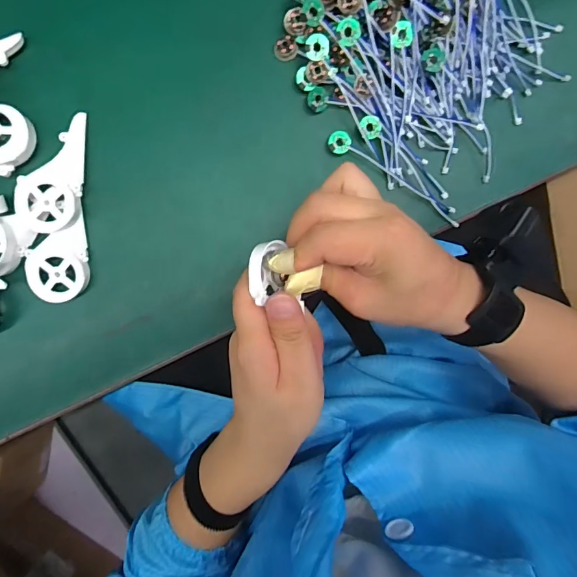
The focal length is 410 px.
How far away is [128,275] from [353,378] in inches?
9.56

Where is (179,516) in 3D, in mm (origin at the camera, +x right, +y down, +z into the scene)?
(-87, 184, 333)

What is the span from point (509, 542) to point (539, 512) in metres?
0.025

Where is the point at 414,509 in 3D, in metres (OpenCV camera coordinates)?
(0.091, 0.160, 0.299)

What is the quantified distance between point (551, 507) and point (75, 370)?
0.353 m

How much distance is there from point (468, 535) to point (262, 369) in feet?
0.561

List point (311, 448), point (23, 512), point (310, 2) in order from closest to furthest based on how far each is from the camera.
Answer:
point (310, 2) < point (311, 448) < point (23, 512)

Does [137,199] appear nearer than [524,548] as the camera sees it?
No

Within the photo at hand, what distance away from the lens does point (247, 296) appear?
0.854ft

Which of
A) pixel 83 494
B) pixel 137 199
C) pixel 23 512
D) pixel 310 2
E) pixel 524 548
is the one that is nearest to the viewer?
pixel 524 548

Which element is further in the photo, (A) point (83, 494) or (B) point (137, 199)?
(A) point (83, 494)

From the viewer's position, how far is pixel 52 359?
345 mm

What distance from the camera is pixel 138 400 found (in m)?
0.511

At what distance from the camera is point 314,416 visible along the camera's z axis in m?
0.266

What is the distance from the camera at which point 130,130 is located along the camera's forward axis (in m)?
0.335

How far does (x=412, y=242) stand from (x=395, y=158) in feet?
0.392

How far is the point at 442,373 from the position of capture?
0.453 meters

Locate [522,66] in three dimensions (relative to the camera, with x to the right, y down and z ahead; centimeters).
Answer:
(19.3, -18.3, 34.1)

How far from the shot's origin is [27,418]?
34.7 centimetres

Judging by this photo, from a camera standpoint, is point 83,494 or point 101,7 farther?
point 83,494

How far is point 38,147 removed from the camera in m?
0.321

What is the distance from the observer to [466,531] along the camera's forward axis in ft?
0.878

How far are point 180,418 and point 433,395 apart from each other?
29.0 cm
